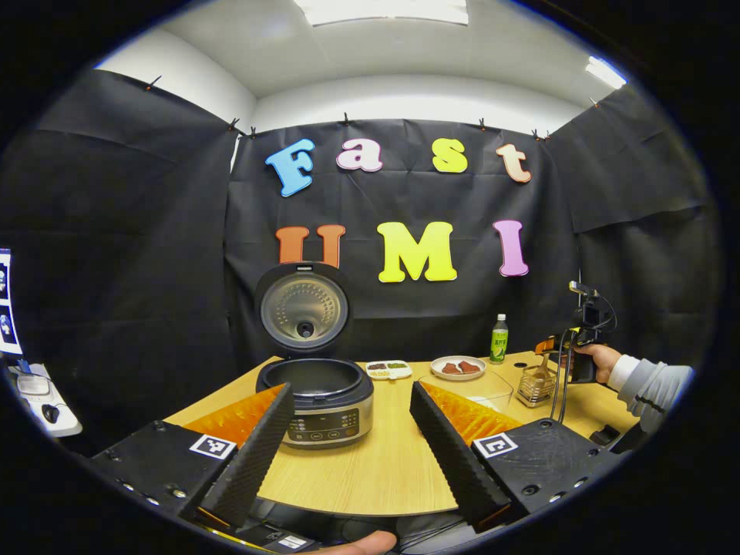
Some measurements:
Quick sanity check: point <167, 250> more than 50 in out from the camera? no
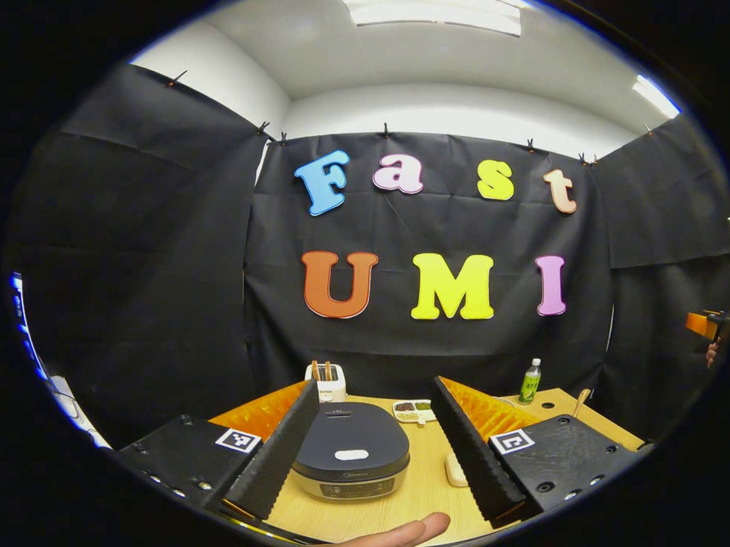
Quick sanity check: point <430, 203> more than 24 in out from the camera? yes
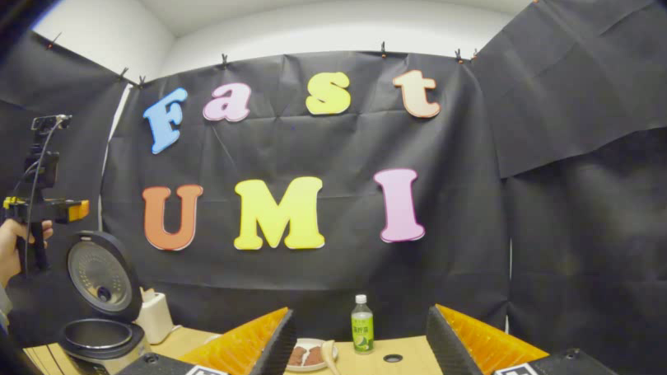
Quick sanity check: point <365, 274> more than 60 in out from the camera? no
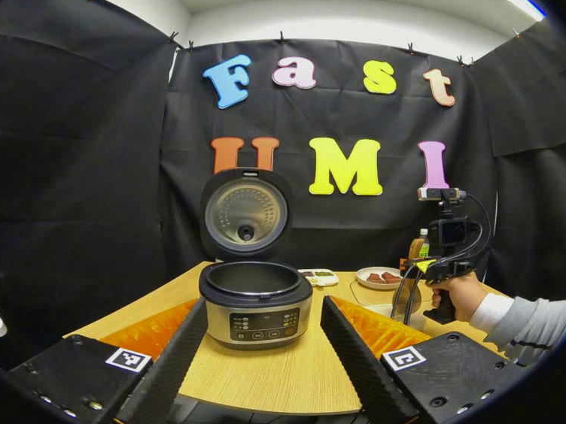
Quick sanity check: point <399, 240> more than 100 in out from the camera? no
